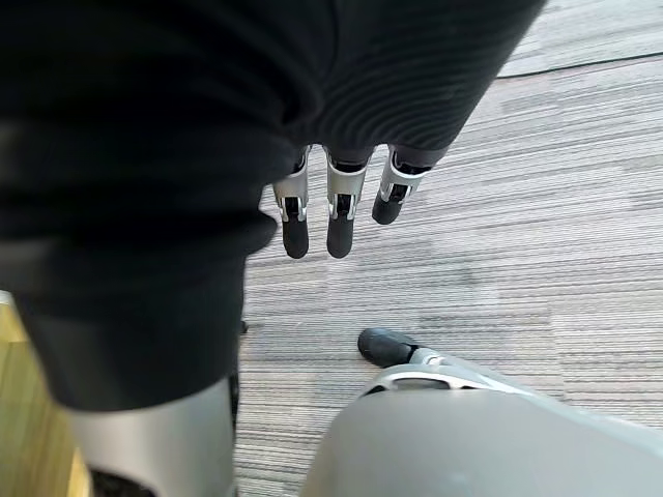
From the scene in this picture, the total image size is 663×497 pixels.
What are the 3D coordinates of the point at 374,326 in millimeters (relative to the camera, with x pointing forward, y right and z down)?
(564, 92, 123)

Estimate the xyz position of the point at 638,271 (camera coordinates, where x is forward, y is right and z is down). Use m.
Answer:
(0.454, 0.461, 0.021)

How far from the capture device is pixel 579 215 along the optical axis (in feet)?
1.643

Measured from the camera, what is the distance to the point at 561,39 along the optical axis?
59.7 cm

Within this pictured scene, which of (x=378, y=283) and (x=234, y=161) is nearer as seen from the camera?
(x=234, y=161)

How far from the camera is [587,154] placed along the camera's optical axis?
523mm

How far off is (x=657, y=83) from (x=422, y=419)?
2.393 feet

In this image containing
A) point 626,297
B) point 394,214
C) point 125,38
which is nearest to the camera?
point 125,38

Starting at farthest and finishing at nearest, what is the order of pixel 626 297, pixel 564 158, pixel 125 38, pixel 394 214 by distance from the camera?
pixel 564 158 > pixel 626 297 > pixel 394 214 > pixel 125 38

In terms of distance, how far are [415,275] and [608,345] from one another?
0.284m

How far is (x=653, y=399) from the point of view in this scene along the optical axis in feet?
1.337

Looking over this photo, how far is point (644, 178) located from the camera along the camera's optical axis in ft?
1.585

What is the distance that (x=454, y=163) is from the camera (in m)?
0.601

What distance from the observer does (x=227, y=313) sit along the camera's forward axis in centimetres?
5.7

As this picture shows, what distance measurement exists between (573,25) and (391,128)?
32.37 inches

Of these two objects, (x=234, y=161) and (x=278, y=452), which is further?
(x=278, y=452)

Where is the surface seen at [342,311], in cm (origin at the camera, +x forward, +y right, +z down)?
(59.4, 3.6, 10.0)

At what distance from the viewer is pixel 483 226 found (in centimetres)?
54.9

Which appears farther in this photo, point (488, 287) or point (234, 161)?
point (488, 287)

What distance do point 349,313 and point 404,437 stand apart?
17.14 inches

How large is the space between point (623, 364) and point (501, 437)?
0.391m

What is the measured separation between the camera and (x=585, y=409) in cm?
43.1

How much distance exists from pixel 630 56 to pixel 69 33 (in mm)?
839
